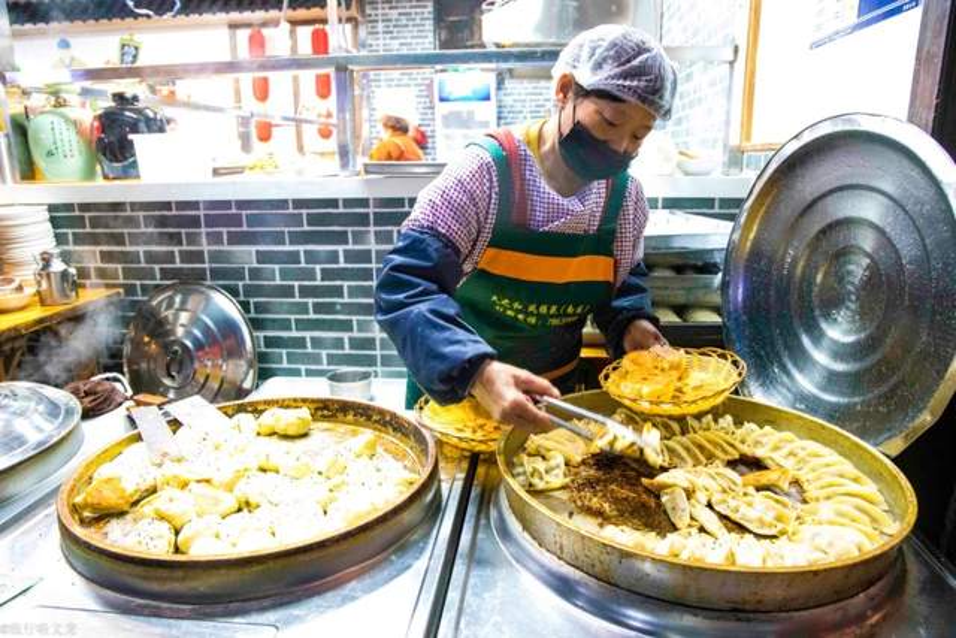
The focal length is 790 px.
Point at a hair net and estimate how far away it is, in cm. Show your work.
Location: (620, 66)
Opposite edges: (565, 47), (675, 87)
Span in pixels = √((675 − 565)² + (87 − 47)²) = 117 px
Physical span ≈ 22.8 cm
Depth = focal length × physical span / span in pixels = 790 × 22.8 / 117 = 153.9 cm
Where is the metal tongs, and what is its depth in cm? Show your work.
Location: (592, 417)
Opposite edges: (535, 399), (653, 444)
Span in pixels = √((653 − 535)² + (444 − 399)²) = 126 px
Physical span ≈ 21.3 cm
Depth = focal length × physical span / span in pixels = 790 × 21.3 / 126 = 133.5 cm
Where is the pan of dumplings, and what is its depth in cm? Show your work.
Location: (713, 505)
Opposite edges: (504, 484), (913, 523)
Span in pixels = √((913 − 504)² + (523 − 484)²) = 411 px
Physical span ≈ 66.4 cm
Depth = focal length × physical span / span in pixels = 790 × 66.4 / 411 = 127.6 cm
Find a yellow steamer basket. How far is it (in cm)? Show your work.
Location: (686, 387)
Opposite edges: (608, 393), (746, 372)
Span in pixels = √((746 − 608)² + (393 − 372)²) = 140 px
Physical span ≈ 26.3 cm
Depth = focal length × physical span / span in pixels = 790 × 26.3 / 140 = 148.4 cm
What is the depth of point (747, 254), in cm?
174.9
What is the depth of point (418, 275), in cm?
152.2
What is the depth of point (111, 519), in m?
1.301
